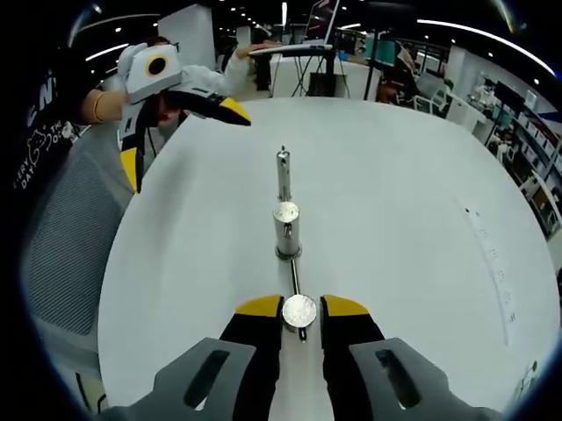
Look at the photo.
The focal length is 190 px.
What is the true 3D distance from the spot at (256, 111) to the spot at (292, 227)?
1: 39.8 cm
2: 19.9 cm
3: 9.9 cm
1
Check whether the spot at (291, 296) lies at a greater depth than the spot at (256, 111).
1: No
2: Yes
1
Which one is closer to the lens, the spot at (213, 292) or the spot at (226, 152), in this image?
1: the spot at (213, 292)
2: the spot at (226, 152)
1
What depth would a depth sensor at the camera report for the spot at (301, 70)?
1: 72.2 cm
2: 35.0 cm
3: 149.1 cm
4: 307.6 cm
3
Measure the straight-line distance from the spot at (318, 270) to the spot at (301, 70).
1: 202.1 cm
2: 297.8 cm
3: 438.8 cm
1
